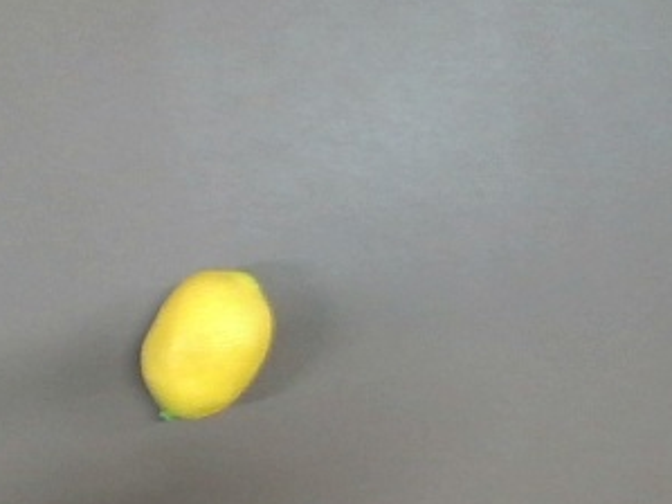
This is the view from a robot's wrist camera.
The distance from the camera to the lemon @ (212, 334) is 45.1 centimetres.
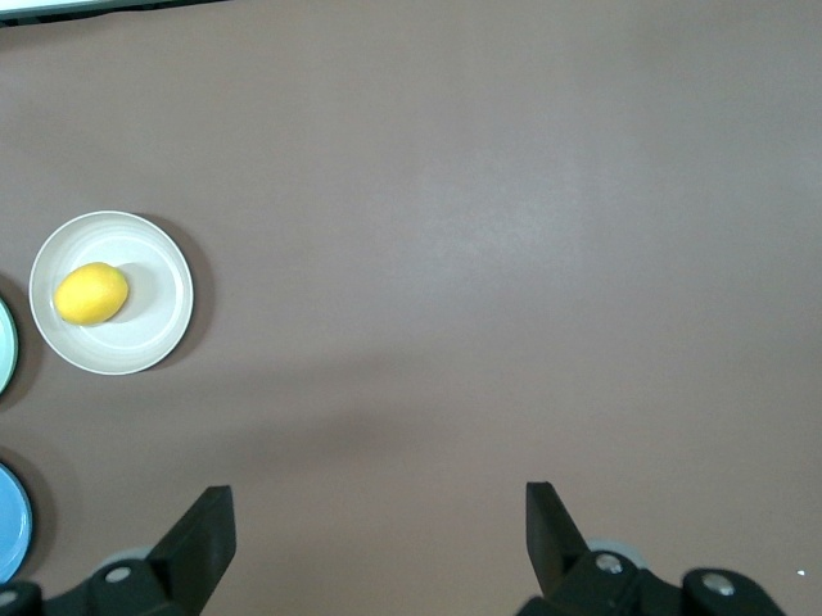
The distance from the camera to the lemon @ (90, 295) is 55.8 centimetres.
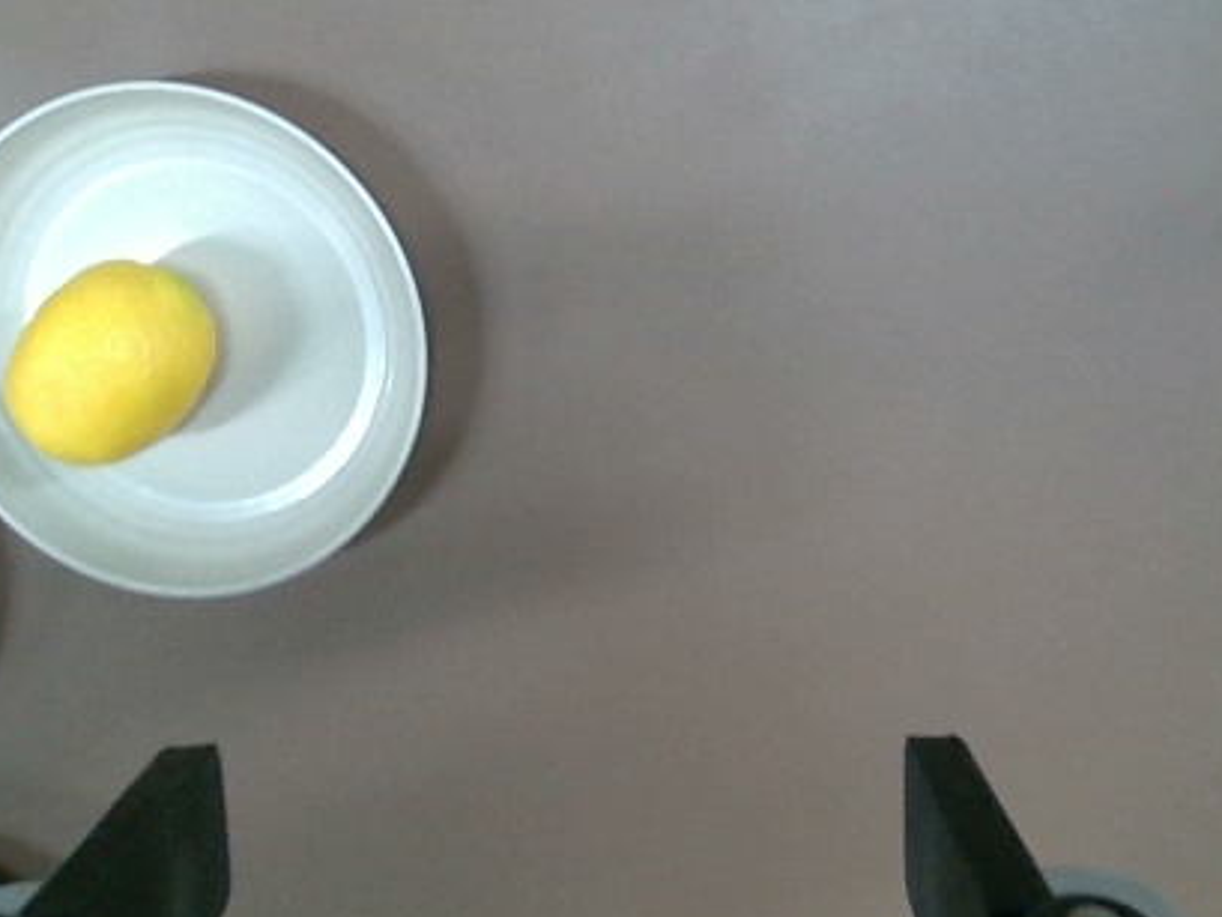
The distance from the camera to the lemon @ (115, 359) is 40.0 centimetres.
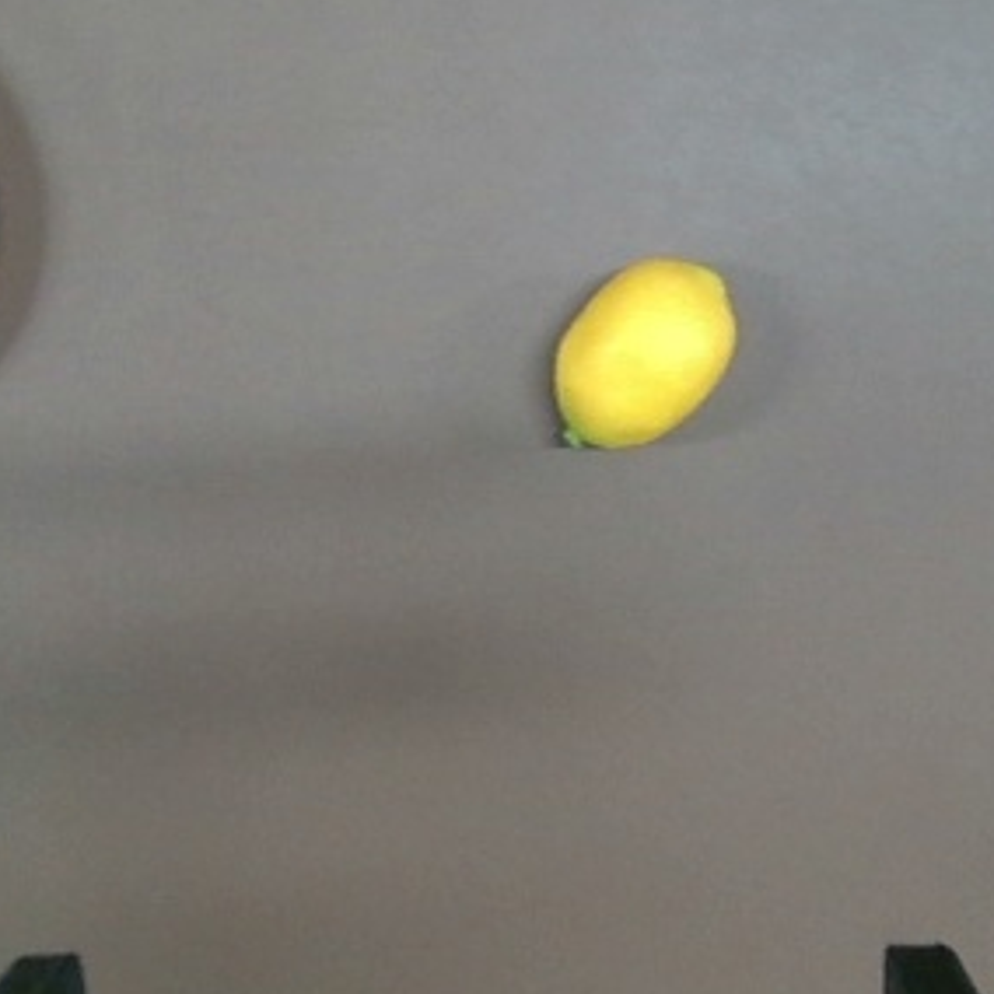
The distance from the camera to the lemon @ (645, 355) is 54.4 centimetres.
